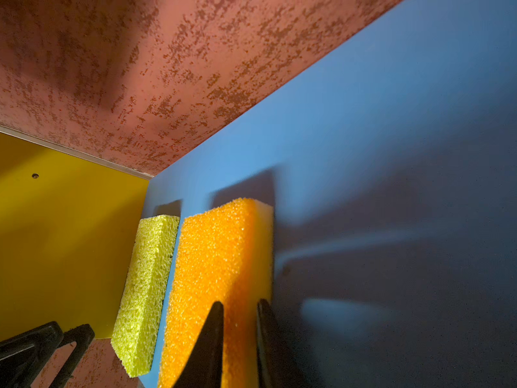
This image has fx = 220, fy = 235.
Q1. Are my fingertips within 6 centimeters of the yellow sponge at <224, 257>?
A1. Yes

